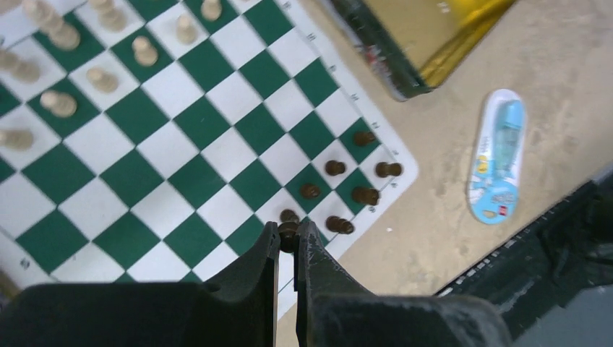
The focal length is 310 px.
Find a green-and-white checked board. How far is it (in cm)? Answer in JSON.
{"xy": [145, 188], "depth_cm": 26.2}
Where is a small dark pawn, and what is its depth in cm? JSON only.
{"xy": [386, 169], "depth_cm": 31.8}
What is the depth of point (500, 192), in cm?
38.6
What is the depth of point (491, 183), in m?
0.381
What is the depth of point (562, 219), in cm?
41.1
